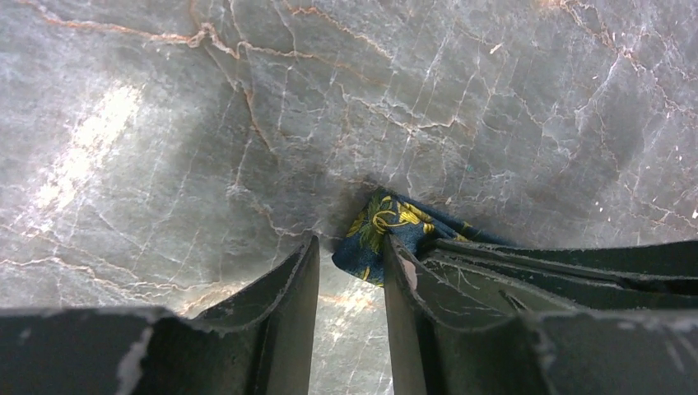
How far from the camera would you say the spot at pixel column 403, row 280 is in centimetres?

9.5 centimetres

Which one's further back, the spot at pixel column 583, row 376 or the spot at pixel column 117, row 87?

the spot at pixel column 117, row 87

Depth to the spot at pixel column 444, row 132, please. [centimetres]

16.1 centimetres

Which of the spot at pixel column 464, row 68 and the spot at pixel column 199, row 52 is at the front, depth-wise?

the spot at pixel column 199, row 52

